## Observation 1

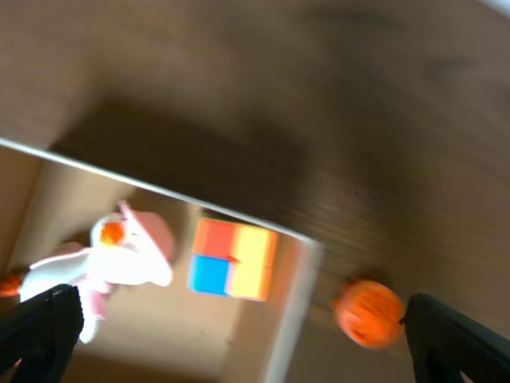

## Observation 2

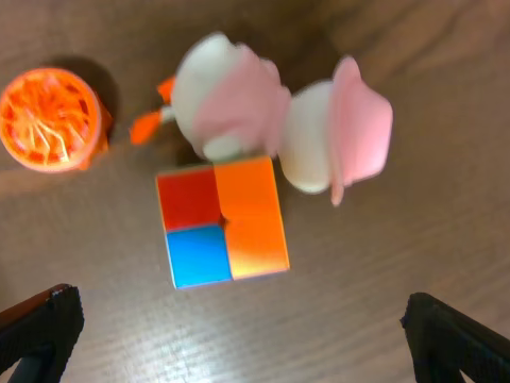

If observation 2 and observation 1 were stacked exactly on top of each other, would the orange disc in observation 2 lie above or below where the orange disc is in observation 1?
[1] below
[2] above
2
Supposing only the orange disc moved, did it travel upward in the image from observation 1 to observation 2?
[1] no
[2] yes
2
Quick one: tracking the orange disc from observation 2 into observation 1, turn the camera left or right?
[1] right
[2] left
1
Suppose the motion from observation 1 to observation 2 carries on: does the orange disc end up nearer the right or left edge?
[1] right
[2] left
2
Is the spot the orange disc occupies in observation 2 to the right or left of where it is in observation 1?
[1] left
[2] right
1
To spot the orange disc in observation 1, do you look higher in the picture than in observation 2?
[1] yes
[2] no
2
